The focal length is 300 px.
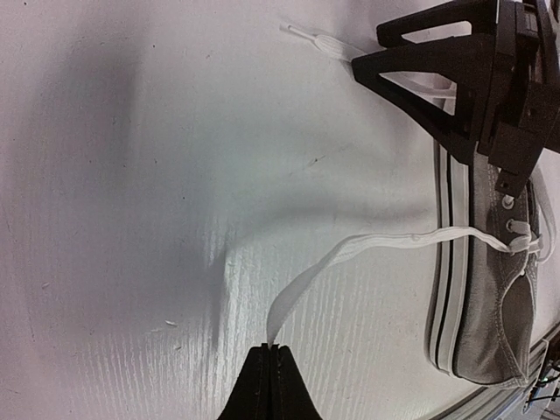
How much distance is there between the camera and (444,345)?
16.9cm

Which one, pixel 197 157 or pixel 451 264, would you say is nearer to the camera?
pixel 197 157

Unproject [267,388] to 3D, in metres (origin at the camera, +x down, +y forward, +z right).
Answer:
(0.049, 0.069, -0.001)

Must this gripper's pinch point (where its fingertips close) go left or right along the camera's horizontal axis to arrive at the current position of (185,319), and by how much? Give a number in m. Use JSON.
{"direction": "left", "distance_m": 0.040}

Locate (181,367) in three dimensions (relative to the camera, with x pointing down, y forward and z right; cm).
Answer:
(7.8, 12.4, -4.3)

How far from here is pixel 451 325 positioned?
168mm

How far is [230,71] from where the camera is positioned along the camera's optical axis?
130mm

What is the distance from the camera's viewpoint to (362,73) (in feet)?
0.479

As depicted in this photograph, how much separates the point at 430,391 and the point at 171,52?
305 millimetres

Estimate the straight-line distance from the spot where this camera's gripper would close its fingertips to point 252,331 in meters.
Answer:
0.046

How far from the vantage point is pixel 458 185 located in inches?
6.63

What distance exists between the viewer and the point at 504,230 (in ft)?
0.520

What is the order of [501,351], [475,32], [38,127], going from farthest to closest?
[501,351]
[475,32]
[38,127]

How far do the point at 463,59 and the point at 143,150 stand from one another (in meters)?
0.136

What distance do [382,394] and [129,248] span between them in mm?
191

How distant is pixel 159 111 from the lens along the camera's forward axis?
11.9cm

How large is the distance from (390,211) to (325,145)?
57 mm

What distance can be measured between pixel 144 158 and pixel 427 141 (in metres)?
0.172

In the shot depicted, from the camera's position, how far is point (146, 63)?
116mm

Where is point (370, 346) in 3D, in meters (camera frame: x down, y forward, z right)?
(0.089, 0.166, 0.062)

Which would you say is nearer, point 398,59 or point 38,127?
point 38,127

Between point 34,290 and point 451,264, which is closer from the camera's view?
point 34,290

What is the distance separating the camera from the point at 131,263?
11.6 centimetres

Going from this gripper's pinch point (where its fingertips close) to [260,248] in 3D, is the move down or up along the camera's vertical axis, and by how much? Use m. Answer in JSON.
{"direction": "up", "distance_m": 0.032}

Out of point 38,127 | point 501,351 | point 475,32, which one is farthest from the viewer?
point 501,351

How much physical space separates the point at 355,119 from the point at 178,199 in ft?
0.337

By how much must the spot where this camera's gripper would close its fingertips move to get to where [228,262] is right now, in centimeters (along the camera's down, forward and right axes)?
(-2.6, 3.8, -2.0)
